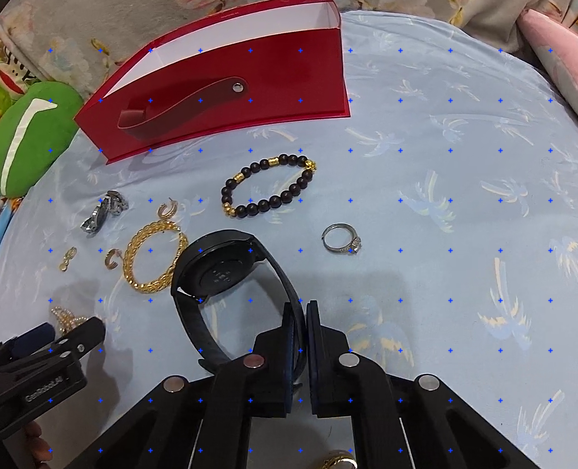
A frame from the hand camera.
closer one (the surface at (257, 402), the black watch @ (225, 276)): The surface at (257, 402).
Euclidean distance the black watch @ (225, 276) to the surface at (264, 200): 6.1 centimeters.
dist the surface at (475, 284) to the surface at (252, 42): 23.6 centimeters.
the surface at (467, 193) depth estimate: 15.3 centimeters.
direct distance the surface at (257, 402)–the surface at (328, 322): 7.4 centimeters.
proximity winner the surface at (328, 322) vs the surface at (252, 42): The surface at (328, 322).
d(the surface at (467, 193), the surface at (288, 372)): 17.2 centimeters.
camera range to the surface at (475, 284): 11.8 centimeters.
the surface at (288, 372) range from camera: 7.0 centimeters.
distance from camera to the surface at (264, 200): 17.3 centimeters.
